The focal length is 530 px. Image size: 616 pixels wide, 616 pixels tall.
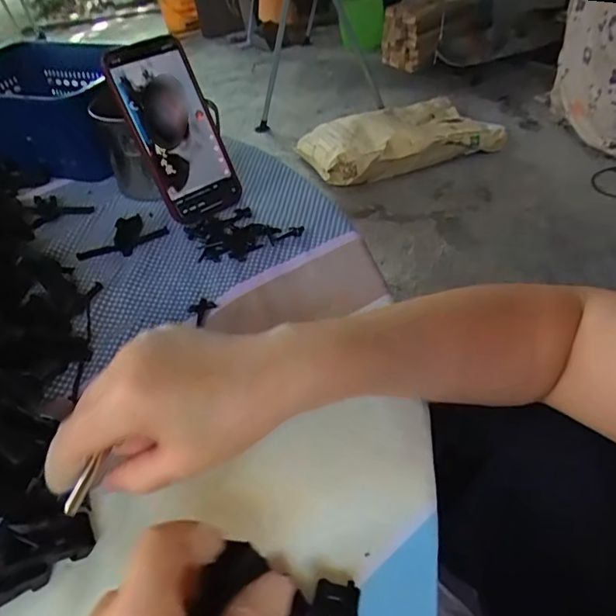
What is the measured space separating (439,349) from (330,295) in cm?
12.7

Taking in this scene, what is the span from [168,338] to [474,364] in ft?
0.56

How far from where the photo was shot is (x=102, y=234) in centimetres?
49.3

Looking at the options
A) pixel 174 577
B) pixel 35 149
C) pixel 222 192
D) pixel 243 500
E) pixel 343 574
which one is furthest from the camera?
pixel 35 149

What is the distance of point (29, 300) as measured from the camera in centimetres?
41.1

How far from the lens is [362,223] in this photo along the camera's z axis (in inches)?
77.52

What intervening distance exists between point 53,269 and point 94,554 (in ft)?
0.80

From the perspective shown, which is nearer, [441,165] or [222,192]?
[222,192]

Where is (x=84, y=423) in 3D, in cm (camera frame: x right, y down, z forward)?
(-10.1, 5.2, 23.9)

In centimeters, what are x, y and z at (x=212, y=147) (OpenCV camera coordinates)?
(-9.3, -15.8, 52.0)

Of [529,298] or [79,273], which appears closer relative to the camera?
[529,298]

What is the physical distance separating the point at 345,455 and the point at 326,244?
0.21 m

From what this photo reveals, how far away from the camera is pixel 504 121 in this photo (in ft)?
8.56

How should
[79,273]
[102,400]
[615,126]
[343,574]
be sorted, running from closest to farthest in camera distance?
1. [102,400]
2. [343,574]
3. [79,273]
4. [615,126]

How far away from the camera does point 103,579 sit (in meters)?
0.27

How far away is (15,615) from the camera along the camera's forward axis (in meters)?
0.26

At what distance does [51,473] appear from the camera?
0.25 meters

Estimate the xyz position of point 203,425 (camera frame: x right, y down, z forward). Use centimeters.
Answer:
(-4.7, 5.3, 24.0)

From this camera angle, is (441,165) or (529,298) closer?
(529,298)

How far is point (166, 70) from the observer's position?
0.49 meters

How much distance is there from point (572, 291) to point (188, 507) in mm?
260

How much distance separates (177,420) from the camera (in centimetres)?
23.6

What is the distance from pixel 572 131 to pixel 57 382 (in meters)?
2.51
